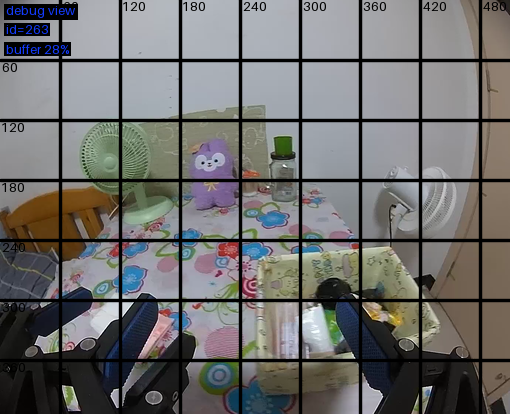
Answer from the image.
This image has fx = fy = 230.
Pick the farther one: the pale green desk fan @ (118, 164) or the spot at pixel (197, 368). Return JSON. {"result": "pale green desk fan @ (118, 164)"}
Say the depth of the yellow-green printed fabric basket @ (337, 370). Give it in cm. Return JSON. {"result_cm": 15.9}
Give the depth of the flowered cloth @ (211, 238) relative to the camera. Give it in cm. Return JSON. {"result_cm": 51.6}
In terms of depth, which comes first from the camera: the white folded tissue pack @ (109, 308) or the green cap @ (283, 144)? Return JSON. {"result": "white folded tissue pack"}
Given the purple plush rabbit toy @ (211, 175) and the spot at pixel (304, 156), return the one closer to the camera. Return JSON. {"result": "purple plush rabbit toy @ (211, 175)"}
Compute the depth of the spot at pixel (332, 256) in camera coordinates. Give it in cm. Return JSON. {"result_cm": 28.4}
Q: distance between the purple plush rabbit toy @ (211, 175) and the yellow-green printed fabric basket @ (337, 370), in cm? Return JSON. {"result_cm": 57.7}
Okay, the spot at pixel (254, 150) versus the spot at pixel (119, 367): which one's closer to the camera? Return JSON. {"result": "spot at pixel (119, 367)"}
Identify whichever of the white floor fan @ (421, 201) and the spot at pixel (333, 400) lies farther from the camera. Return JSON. {"result": "white floor fan @ (421, 201)"}
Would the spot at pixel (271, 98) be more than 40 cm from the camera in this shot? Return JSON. {"result": true}
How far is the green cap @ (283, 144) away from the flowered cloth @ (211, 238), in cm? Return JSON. {"result_cm": 31.4}
